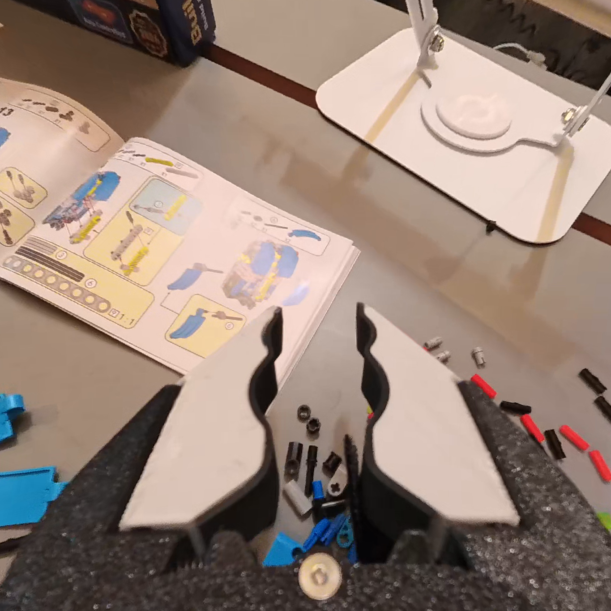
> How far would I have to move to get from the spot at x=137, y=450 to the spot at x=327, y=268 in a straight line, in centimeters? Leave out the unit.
17.8
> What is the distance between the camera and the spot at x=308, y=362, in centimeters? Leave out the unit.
20.7
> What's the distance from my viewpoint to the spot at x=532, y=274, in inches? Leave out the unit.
9.6
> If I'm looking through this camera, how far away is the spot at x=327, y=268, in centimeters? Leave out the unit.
23.7
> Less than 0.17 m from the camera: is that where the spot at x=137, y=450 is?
yes
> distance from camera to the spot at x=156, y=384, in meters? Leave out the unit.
0.198
